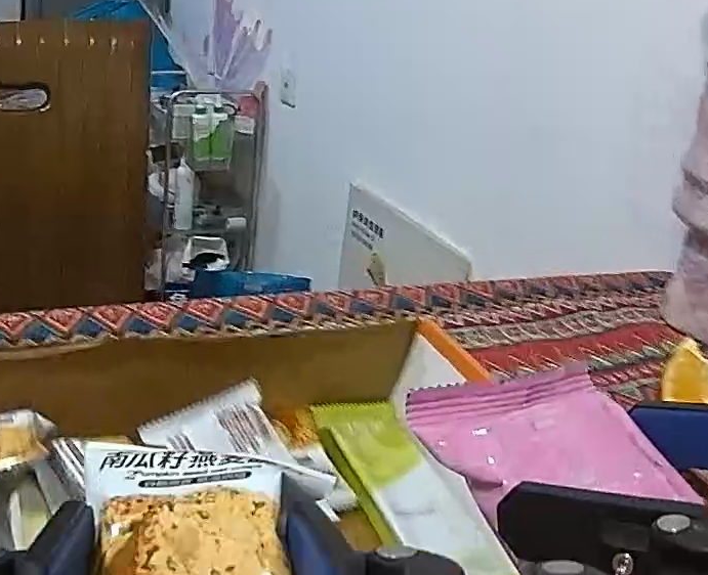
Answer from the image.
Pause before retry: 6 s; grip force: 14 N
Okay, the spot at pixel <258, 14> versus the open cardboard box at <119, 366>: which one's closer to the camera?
open cardboard box at <119, 366>
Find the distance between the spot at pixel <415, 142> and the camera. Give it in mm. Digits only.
1337
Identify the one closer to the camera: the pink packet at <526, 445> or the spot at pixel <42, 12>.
pink packet at <526, 445>
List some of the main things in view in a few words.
Snack packets, box, patterned cloth, rack, gripper
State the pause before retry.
6 s
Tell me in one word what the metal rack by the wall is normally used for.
Storage
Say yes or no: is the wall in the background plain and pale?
Yes, it is.
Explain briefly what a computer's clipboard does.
It temporarily holds copied or cut data so that it can be pasted elsewhere.
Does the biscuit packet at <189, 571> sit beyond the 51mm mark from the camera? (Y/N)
Y
